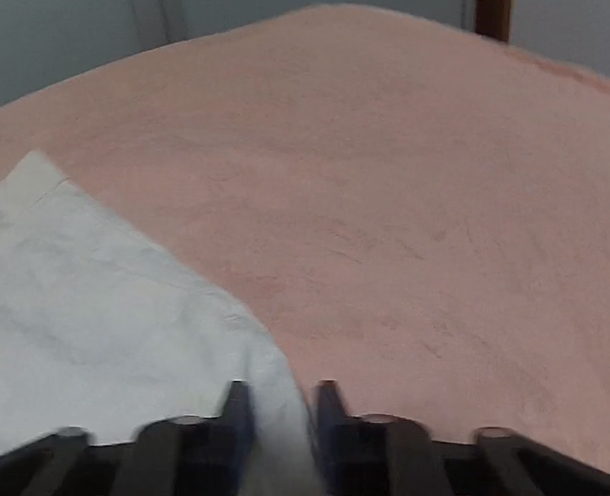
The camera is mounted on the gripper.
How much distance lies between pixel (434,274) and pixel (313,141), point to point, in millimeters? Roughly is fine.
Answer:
Just about 122 mm.
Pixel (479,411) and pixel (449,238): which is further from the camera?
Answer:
It's pixel (449,238).
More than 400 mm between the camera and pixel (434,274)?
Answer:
no
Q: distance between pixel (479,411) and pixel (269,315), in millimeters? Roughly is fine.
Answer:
approx 87 mm
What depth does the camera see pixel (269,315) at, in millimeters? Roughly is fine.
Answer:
Its depth is about 206 mm.
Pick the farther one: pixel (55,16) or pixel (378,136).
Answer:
My answer is pixel (55,16).
